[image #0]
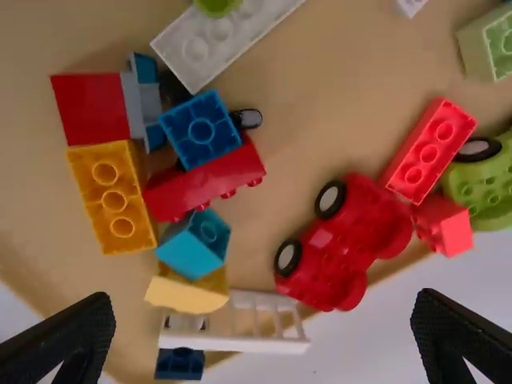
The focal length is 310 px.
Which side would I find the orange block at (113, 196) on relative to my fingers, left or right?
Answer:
left
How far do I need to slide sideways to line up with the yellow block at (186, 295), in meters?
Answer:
0.048 m left
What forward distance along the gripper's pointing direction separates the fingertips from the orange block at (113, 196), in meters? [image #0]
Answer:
0.092 m
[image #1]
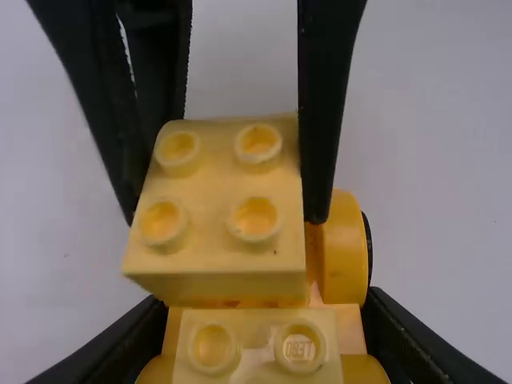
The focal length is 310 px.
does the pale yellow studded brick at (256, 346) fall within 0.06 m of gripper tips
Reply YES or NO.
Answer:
YES
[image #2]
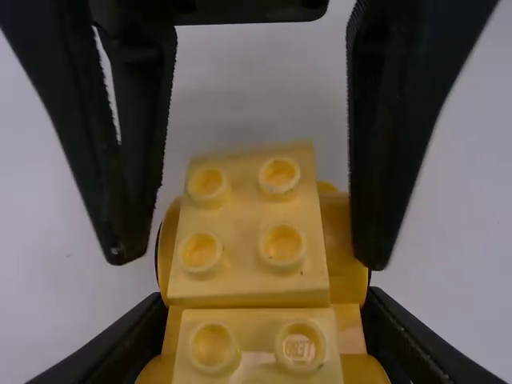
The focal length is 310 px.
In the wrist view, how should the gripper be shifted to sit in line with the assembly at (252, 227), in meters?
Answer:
0.003 m left and 0.035 m up
